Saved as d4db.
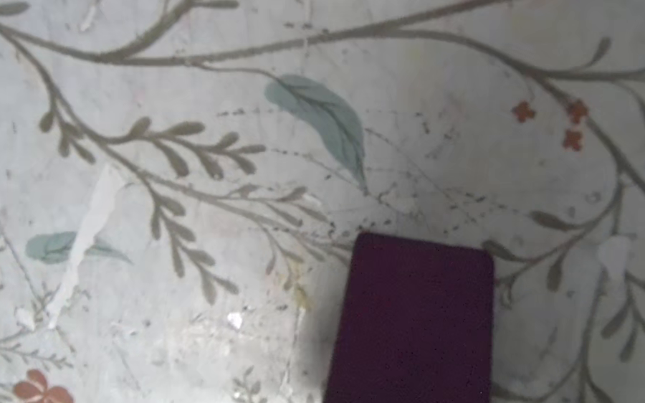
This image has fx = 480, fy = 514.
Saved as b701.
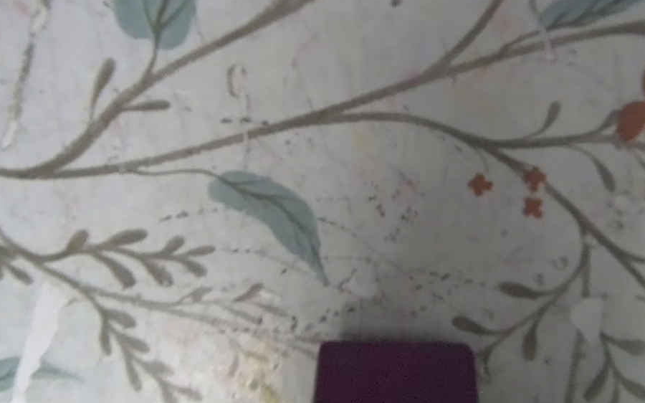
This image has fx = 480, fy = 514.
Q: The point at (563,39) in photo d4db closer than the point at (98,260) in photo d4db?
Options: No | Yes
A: Yes
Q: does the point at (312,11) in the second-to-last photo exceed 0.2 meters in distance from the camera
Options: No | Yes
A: No
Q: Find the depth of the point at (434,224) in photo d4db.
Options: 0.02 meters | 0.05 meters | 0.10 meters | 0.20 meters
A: 0.10 meters
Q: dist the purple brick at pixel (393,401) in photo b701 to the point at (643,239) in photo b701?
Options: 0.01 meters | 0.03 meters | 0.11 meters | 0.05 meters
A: 0.05 meters
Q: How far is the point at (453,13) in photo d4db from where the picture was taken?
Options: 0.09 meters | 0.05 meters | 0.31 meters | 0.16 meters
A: 0.09 meters
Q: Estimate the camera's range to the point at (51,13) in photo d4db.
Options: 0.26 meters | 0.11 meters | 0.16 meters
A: 0.11 meters
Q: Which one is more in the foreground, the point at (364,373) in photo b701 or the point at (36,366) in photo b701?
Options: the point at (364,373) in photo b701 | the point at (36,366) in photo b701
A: the point at (364,373) in photo b701
